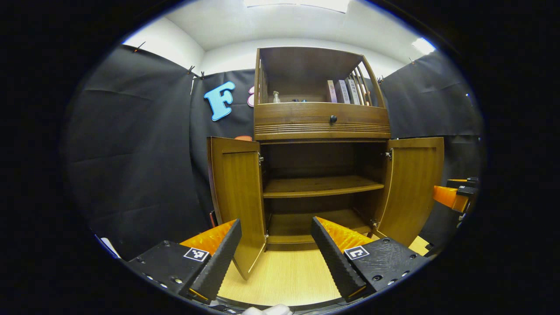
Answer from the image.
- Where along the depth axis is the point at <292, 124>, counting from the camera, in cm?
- 45.1 centimeters.
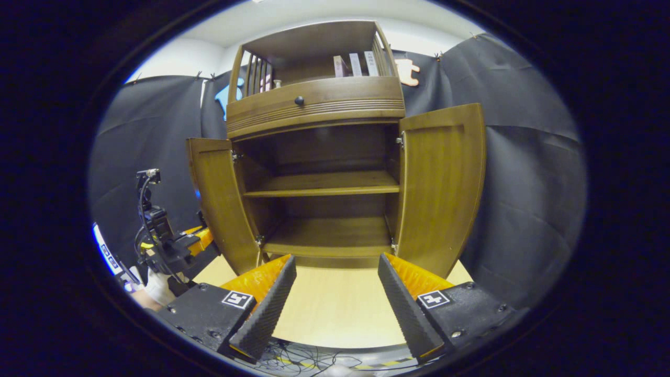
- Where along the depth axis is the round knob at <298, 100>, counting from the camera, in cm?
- 41.2 centimeters.
